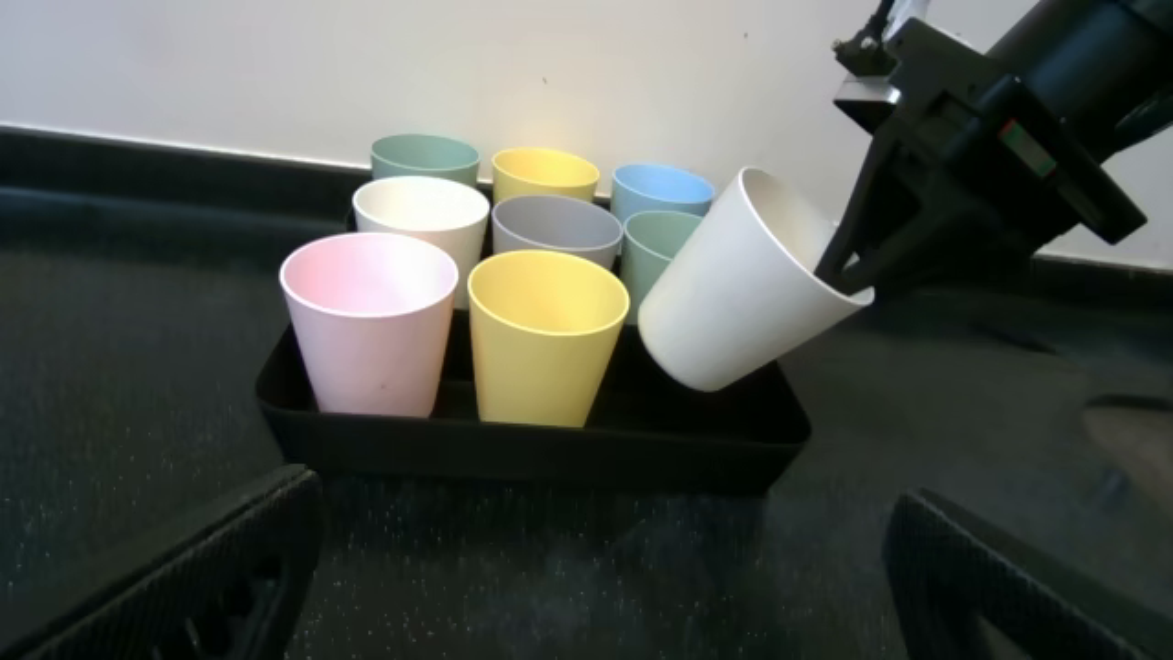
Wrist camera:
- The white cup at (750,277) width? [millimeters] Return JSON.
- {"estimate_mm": 63}
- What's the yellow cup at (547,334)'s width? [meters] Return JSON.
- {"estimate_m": 0.064}
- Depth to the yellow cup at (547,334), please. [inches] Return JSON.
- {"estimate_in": 9.5}
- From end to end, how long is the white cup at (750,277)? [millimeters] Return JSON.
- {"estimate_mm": 95}
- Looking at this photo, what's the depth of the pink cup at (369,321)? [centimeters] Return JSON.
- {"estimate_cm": 23.5}
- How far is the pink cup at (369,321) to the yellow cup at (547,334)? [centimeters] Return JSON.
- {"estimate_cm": 7.1}
